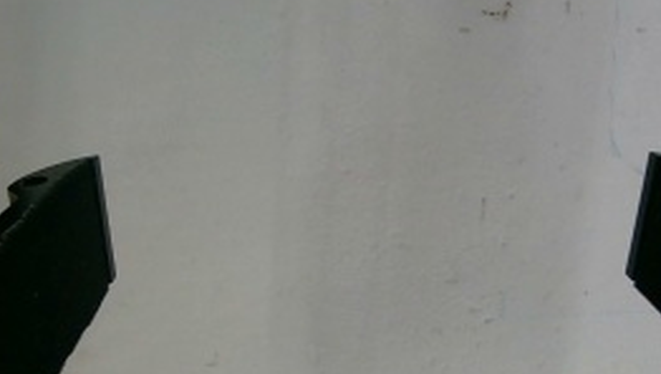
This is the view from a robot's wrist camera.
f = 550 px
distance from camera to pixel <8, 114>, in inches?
About 9.7 in.

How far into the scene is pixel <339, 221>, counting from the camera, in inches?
10.8 in.

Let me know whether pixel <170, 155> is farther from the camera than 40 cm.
No.

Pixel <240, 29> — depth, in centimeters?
I'd estimate 24.8 cm.

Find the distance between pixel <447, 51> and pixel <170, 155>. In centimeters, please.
14.1 cm or so.

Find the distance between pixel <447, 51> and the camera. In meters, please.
It's 0.259 m away.

